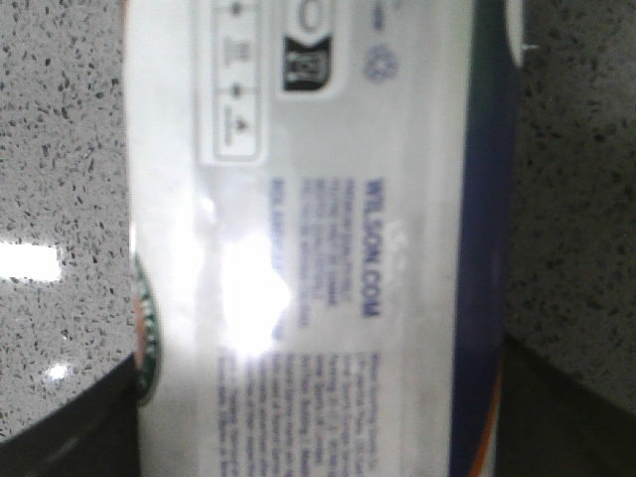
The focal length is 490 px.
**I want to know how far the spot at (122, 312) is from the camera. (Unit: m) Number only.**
0.166

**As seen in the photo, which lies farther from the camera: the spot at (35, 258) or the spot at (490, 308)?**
spot at (35, 258)

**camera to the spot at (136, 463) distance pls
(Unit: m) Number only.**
0.083

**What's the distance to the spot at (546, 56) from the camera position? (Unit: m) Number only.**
0.121

